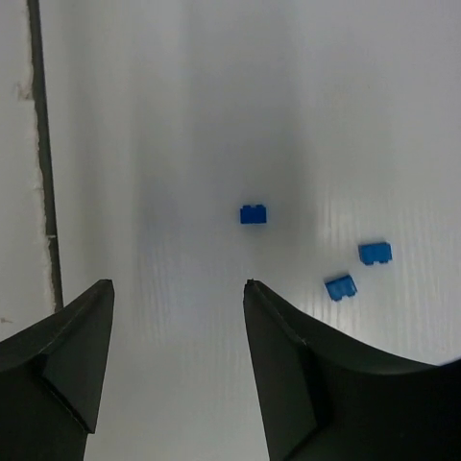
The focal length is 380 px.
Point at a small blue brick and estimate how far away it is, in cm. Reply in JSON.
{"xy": [373, 254], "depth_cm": 21.8}
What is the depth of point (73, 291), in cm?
27.4
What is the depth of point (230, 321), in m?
0.25
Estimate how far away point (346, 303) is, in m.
0.23
